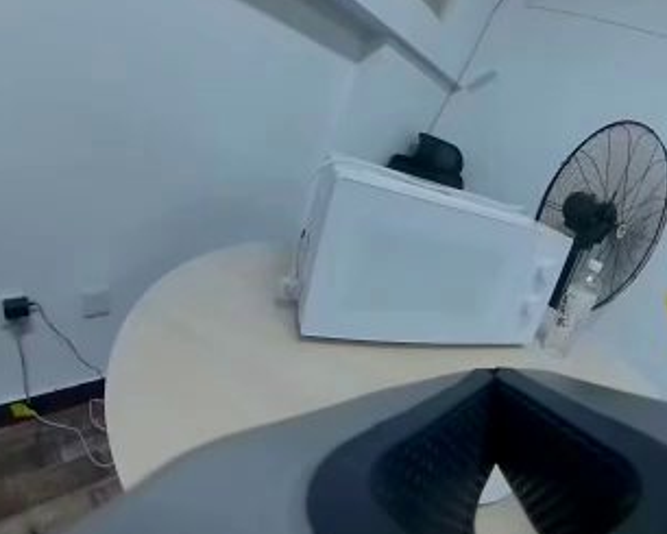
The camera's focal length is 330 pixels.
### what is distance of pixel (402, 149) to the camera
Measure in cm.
156.6 cm, roughly.

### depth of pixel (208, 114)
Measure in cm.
Close to 102.8 cm.

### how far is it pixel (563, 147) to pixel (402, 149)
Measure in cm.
Somewhere around 84.3 cm.

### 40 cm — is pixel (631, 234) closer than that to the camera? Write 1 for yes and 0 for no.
0

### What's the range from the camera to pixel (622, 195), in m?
It's about 0.844 m away.

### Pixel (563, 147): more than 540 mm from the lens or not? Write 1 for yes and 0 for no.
1

